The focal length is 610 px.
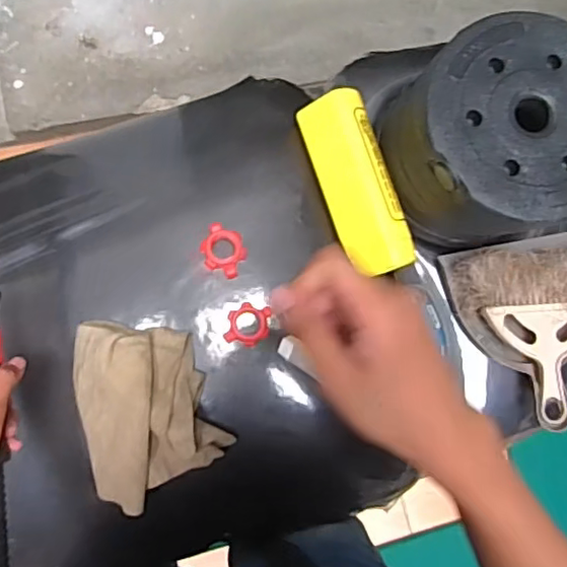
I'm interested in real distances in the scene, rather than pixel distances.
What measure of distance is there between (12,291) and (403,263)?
14.59 inches

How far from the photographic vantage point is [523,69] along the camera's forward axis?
49.1cm

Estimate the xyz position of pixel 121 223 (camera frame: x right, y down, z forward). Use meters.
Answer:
(-0.183, -0.068, 0.690)

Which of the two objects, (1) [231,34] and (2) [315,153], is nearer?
(2) [315,153]

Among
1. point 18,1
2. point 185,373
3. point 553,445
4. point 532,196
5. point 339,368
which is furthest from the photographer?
point 553,445

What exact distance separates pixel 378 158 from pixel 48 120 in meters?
0.85

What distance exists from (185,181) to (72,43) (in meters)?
0.69

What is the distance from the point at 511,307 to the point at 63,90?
972 millimetres

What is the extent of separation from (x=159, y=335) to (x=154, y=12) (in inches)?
35.40

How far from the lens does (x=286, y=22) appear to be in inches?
48.56

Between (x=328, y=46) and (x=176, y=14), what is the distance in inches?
12.28

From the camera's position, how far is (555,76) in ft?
1.62

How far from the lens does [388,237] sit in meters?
0.57

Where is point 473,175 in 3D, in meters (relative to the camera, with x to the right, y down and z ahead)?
(0.148, -0.084, 0.474)

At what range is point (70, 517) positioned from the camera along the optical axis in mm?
602

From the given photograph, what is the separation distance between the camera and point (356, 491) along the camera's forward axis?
2.228ft

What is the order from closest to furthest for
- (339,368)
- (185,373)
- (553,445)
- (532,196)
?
1. (339,368)
2. (532,196)
3. (185,373)
4. (553,445)

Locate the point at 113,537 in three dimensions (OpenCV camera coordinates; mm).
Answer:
(-174, 259, 626)

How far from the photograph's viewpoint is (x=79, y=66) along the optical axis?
1.20 metres

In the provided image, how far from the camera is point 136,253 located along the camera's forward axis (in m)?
0.70

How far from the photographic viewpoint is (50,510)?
594 mm

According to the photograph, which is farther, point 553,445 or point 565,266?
point 553,445
